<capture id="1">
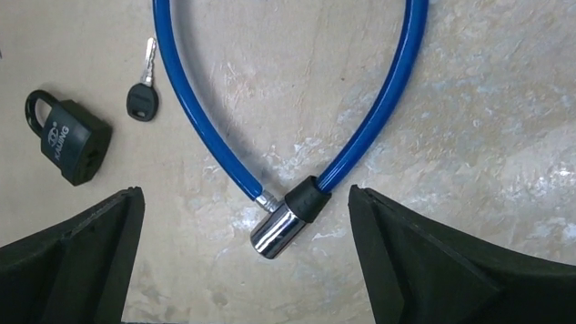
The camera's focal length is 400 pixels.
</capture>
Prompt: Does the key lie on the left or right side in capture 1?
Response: Left

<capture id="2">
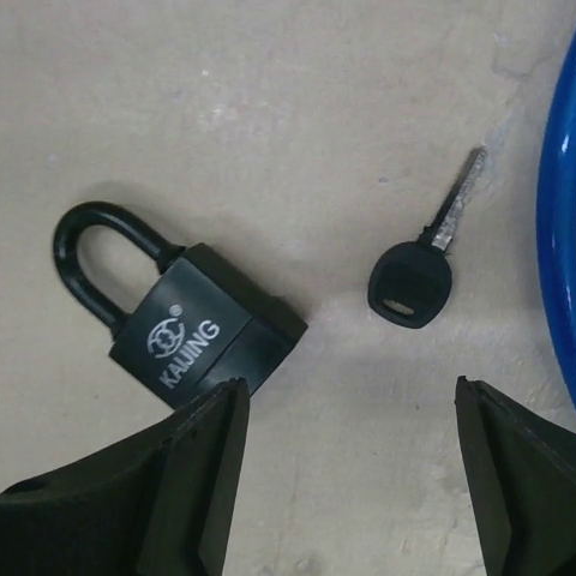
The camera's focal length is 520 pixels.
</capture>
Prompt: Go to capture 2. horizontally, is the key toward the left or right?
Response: Right

